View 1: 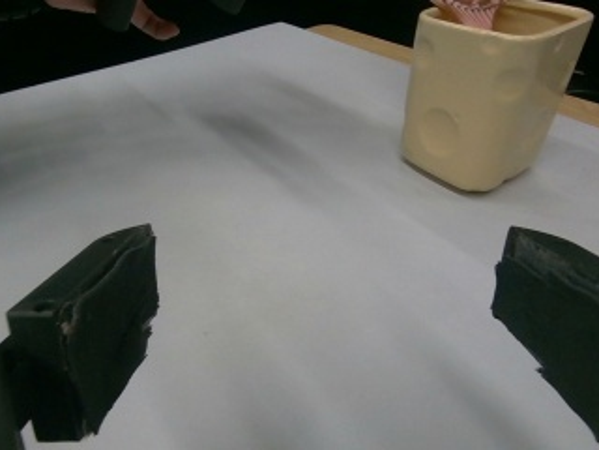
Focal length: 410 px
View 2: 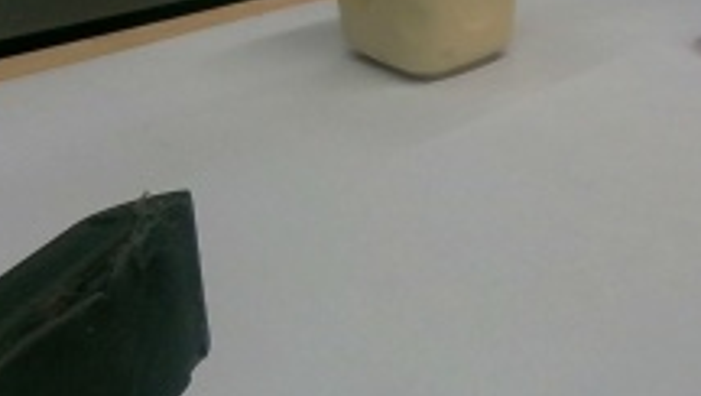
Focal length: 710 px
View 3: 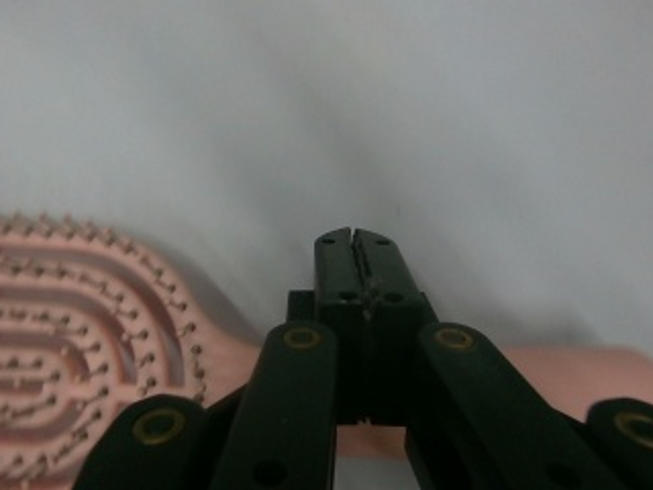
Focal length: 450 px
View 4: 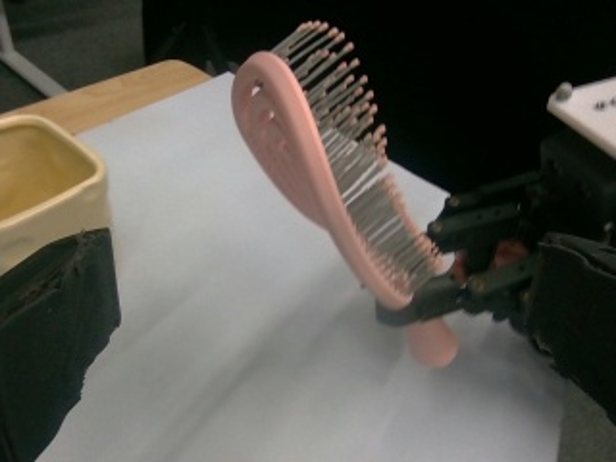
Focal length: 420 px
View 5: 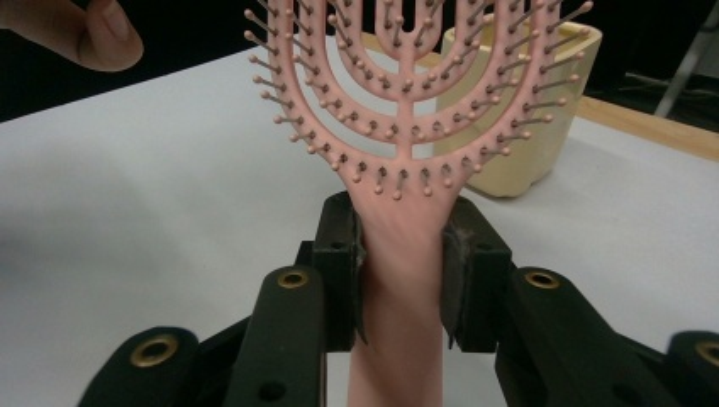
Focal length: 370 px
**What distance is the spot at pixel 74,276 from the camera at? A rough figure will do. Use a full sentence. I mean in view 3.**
In camera coordinates, the spot at pixel 74,276 has a depth of 10 centimeters.

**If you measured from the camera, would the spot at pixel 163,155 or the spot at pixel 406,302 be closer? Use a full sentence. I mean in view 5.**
Of the spot at pixel 163,155 and the spot at pixel 406,302, the camera is closer to the spot at pixel 406,302.

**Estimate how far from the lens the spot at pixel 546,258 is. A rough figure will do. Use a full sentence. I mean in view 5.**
The spot at pixel 546,258 lies at roughly 24 centimeters from the camera.

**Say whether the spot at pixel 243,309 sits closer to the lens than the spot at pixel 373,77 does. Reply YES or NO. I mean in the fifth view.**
NO

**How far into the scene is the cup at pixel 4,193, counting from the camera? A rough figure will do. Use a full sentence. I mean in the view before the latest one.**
The distance from the camera to the cup at pixel 4,193 is 26 centimeters.

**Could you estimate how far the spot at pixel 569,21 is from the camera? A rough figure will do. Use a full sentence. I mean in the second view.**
The depth of the spot at pixel 569,21 is 46 centimeters.

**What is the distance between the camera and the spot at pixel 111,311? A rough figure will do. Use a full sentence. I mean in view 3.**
The spot at pixel 111,311 appears at a camera distance of 9 centimeters.

